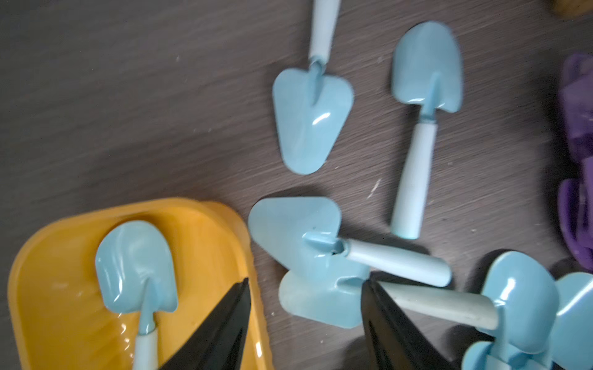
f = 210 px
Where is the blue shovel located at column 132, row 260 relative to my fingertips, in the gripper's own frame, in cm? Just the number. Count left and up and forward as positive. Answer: 14.2, -4.9, 6.4
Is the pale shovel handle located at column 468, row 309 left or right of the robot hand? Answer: right
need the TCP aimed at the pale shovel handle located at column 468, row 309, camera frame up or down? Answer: down
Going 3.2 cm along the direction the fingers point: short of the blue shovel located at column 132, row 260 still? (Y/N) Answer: Y
